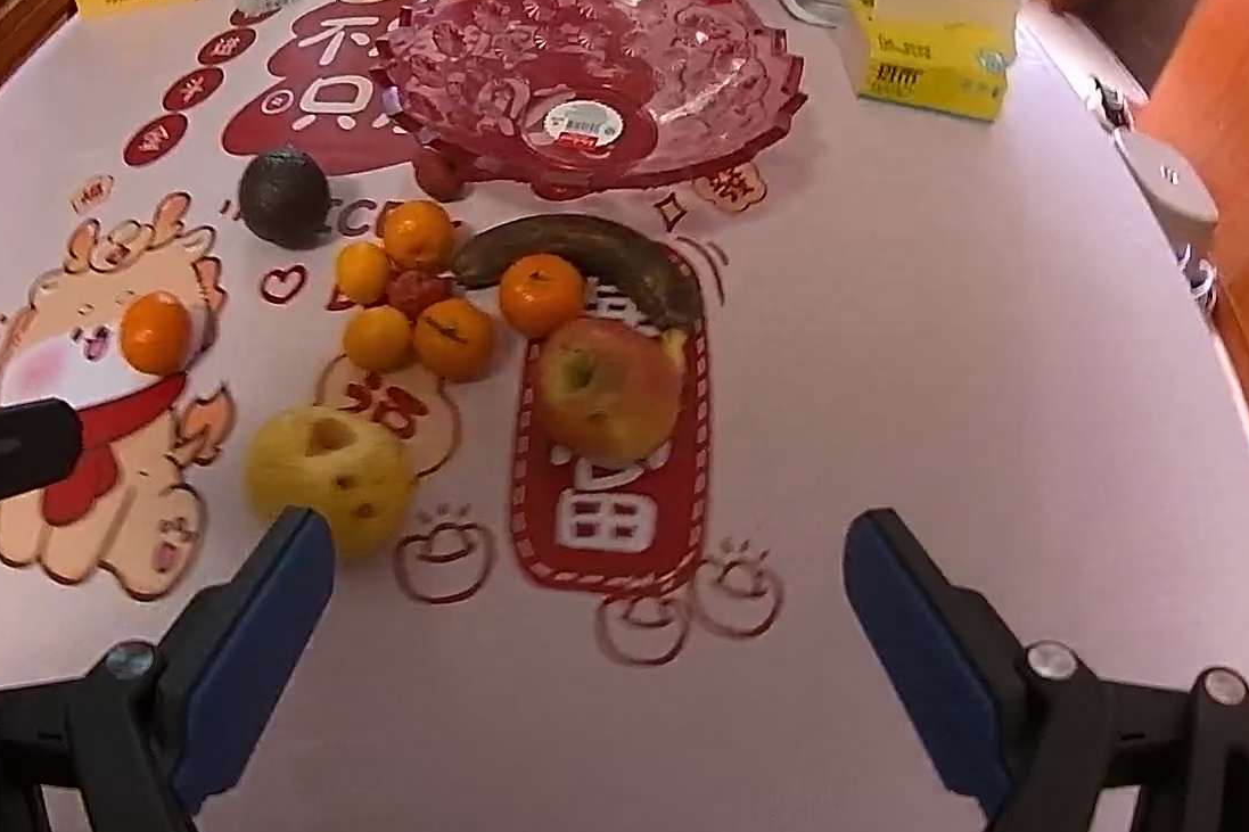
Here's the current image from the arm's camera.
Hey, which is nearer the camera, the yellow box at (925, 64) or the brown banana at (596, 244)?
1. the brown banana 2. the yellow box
1
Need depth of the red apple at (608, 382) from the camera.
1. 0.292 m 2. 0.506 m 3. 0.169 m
1
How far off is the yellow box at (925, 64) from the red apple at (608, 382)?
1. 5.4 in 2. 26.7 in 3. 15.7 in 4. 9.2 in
3
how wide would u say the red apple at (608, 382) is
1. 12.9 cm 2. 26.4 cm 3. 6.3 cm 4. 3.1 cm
3
